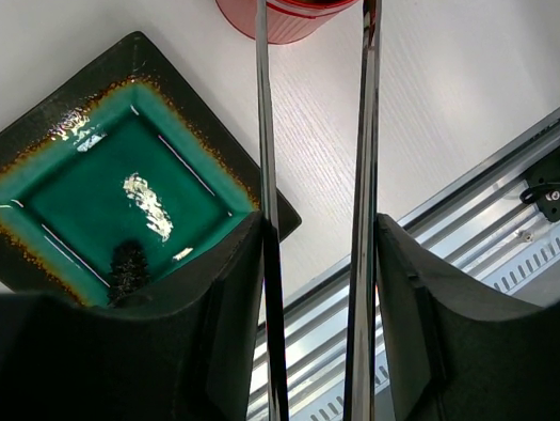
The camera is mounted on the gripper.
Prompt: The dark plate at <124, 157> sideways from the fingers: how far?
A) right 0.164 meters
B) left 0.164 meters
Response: B) left 0.164 meters

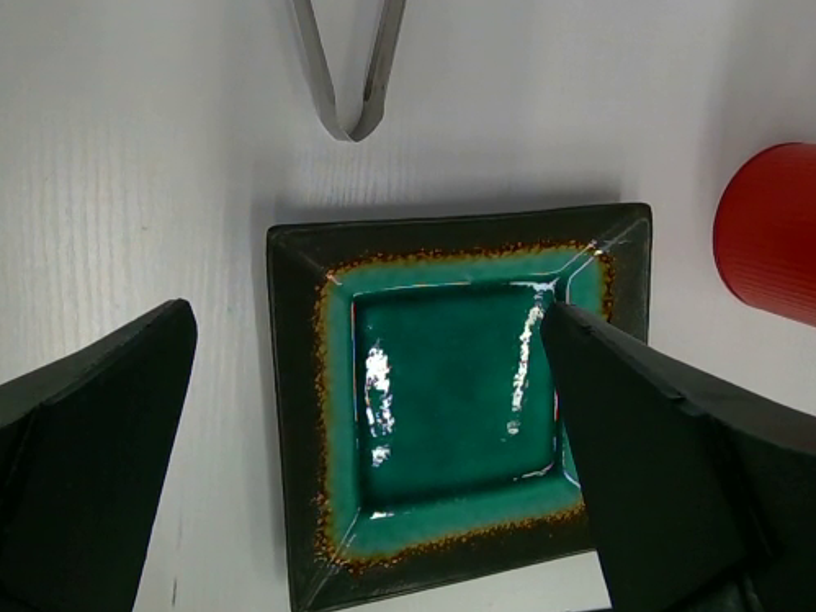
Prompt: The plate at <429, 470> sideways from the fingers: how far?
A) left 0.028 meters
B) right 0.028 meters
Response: B) right 0.028 meters

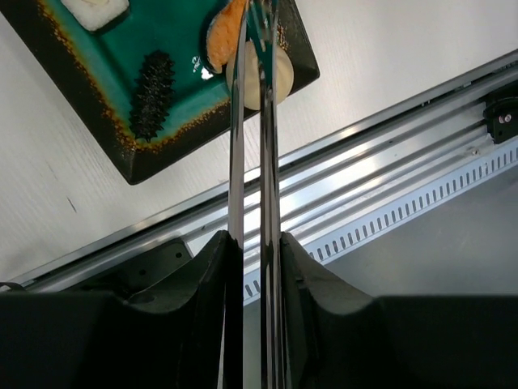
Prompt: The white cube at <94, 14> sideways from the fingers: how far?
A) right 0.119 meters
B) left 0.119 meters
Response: B) left 0.119 meters

